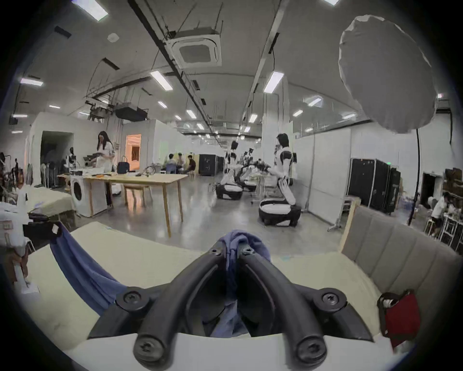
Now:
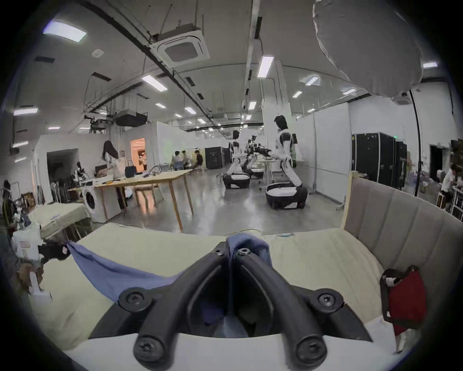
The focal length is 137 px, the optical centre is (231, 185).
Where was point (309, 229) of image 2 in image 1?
[300, 248]
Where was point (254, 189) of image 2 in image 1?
[245, 201]
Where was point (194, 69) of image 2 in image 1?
[203, 74]
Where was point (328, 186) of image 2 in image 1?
[321, 207]
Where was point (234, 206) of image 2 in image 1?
[225, 217]
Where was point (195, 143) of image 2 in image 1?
[190, 148]
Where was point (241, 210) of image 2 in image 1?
[232, 222]
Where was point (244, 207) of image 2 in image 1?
[235, 219]
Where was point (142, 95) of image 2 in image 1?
[146, 90]
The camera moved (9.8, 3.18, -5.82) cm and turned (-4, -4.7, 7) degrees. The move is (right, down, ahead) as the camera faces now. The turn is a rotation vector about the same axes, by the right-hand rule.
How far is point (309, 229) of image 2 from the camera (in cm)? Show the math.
In image 1: (300, 248)
Lens distortion: too large to triangulate
Depth by eye ≈ 153.5 cm
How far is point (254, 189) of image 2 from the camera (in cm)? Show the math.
In image 1: (245, 201)
Lens distortion: small
Without the rotation = (245, 201) rotated by (4, 4.7, -7) degrees = (258, 189)
Shift in x = 258 − 254 = 4 px, too small to triangulate
Depth by eye ≈ 354.5 cm
